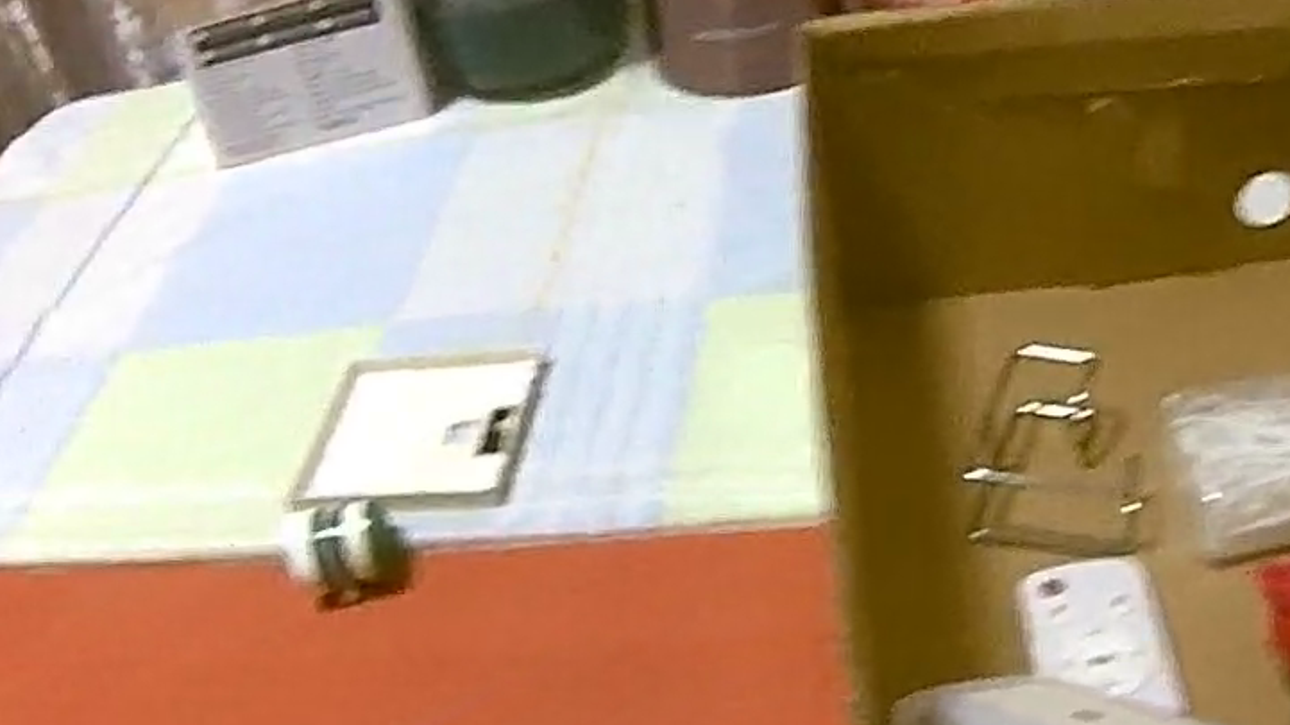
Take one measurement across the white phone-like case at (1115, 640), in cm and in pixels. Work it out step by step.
Real size ≈ 4.4 cm
Opposite edges: (1027, 661), (1168, 629)
Size in pixels = √((1168 - 1027)² + (661 - 629)²) = 145 px
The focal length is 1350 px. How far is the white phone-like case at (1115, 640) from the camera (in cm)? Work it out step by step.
Distance = focal length × real size / size in pixels = 1350 × 4.4 / 145 = 41.0 cm
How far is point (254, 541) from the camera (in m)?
0.485
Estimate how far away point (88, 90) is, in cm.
167.6
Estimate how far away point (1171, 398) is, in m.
0.441
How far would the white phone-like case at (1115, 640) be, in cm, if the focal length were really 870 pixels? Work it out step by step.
Distance = focal length × real size / size in pixels = 870 × 4.4 / 145 = 26.4 cm
